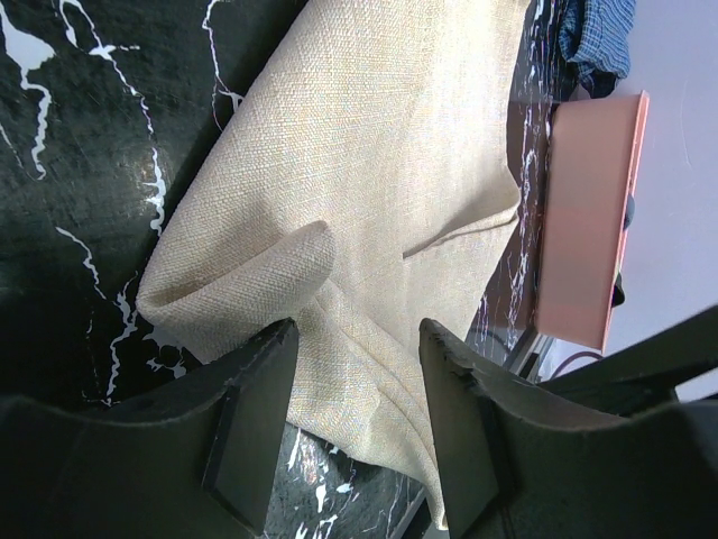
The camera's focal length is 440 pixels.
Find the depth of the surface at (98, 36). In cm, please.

Roughly 9.5 centimetres

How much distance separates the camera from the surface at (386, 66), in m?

Roughly 0.170 metres

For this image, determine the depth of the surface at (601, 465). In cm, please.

Roughly 4.8 centimetres

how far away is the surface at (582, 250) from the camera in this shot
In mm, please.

Roughly 507 millimetres

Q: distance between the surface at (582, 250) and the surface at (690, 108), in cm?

Roughly 27.9 centimetres

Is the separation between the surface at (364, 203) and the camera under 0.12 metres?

No

